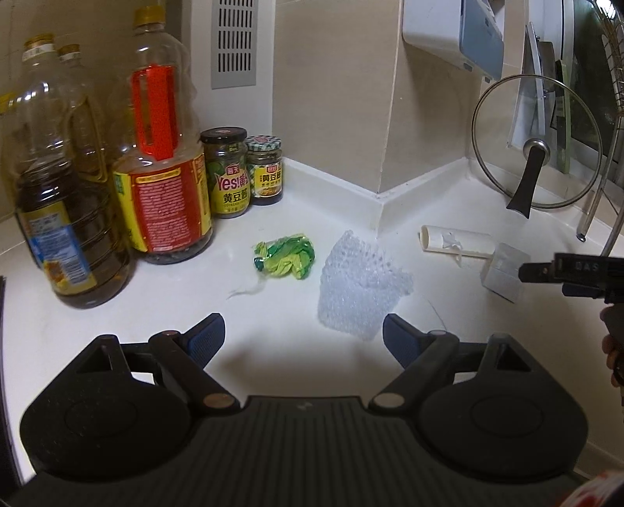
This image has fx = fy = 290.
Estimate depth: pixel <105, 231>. 25.1 cm
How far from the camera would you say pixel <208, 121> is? 39.5 cm
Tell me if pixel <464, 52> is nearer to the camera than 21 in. yes
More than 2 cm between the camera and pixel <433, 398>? yes
